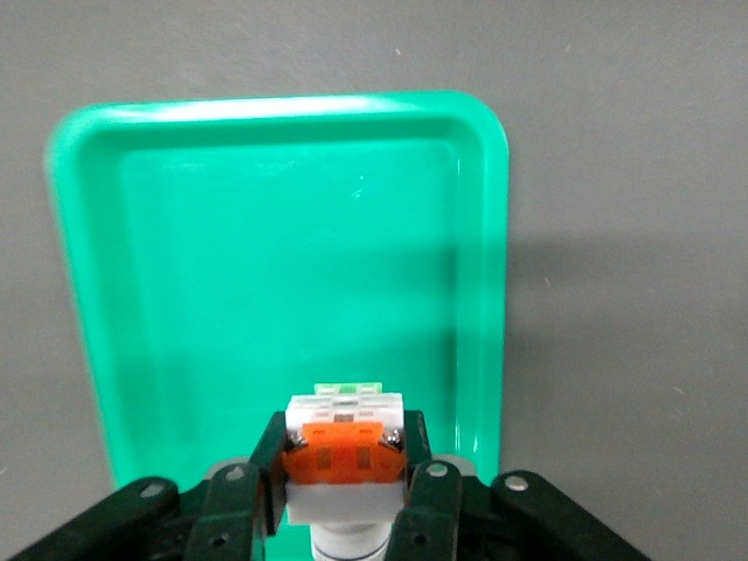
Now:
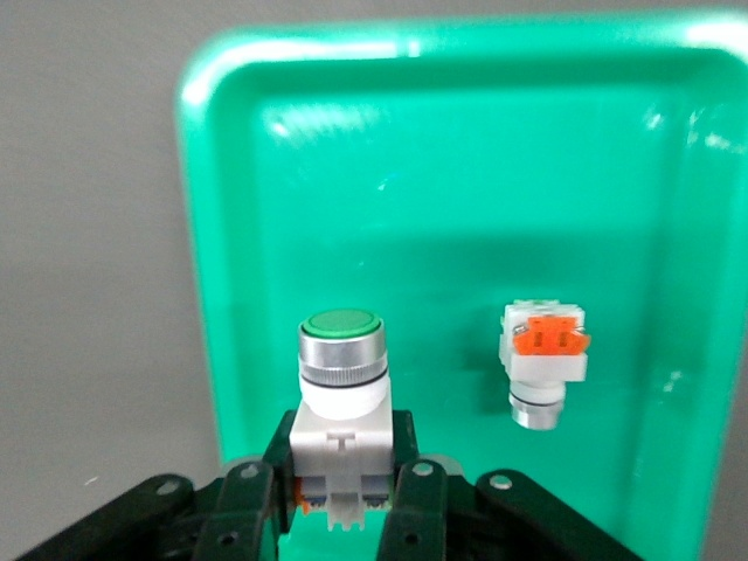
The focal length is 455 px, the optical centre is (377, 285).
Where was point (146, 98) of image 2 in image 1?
[29, 153]
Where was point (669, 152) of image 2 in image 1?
[447, 188]
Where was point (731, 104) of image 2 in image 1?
[474, 154]
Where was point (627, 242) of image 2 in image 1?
[425, 258]
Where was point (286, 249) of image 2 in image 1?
[155, 272]
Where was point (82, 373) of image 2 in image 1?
out of view
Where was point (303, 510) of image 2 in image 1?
moved
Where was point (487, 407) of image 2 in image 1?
hidden
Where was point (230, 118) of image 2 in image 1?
[95, 170]
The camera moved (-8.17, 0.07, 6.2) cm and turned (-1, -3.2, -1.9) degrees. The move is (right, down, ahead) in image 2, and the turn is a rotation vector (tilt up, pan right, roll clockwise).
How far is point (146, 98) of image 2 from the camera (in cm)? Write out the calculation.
In image 1: (29, 153)
Lens distortion: small
Corrected for the turn = (29, 153) rotated by (1, 3.2, 1.9) degrees = (70, 139)
Parallax in x = 70 − 146 = -76 px
Pixels from centre = 70 − 377 = -307 px
Depth = (focal length × move right − pixels from centre × move ahead) / parallax = (455 × (-8.17) − (-307) × 6.2) / (-76) = (-3717.35 − (-1903.4)) / (-76) = -1813.95 / (-76) = 23.9 cm
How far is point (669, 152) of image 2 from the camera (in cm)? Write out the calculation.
In image 1: (447, 188)
Lens distortion: small
Corrected for the turn = (447, 188) rotated by (1, 3.2, 1.9) degrees = (477, 181)
Parallax in x = 477 − 669 = -192 px
Pixels from centre = 477 − 377 = 100 px
Depth = (focal length × move right − pixels from centre × move ahead) / parallax = (455 × (-8.17) − 100 × 6.2) / (-192) = (-3717.35 − 620) / (-192) = -4337.35 / (-192) = 22.6 cm
